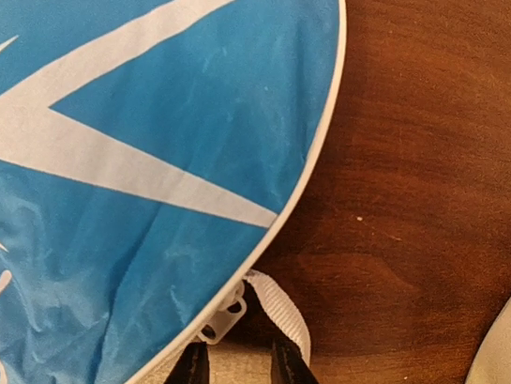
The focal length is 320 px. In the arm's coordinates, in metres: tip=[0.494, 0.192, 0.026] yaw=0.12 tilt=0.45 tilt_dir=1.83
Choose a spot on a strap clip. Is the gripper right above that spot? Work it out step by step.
Strap clip: at (229, 314)
Spot straight below the gripper: (241, 343)
Gap right in the picture: about -0.004 m
Gap up in the picture: about 0.012 m
Picture right, in the arm's axes = (cos(yaw), sin(yaw)) = (cos(0.12), sin(0.12)) = (0.993, 0.120)
Picture up, in the arm's axes = (-sin(yaw), cos(yaw)) = (-0.120, 0.993)
Move = gap right * picture right + gap up * picture up = -0.004 * (0.993, 0.120) + 0.012 * (-0.120, 0.993) = (-0.005, 0.011) m
Target = tip + move = (0.494, 0.192) + (-0.005, 0.011) = (0.489, 0.203) m
Length of the move = sqrt((-0.005)^2 + 0.011^2) = 0.012 m
Lined up (within 0.02 m)? 0.012 < 0.02, so yes
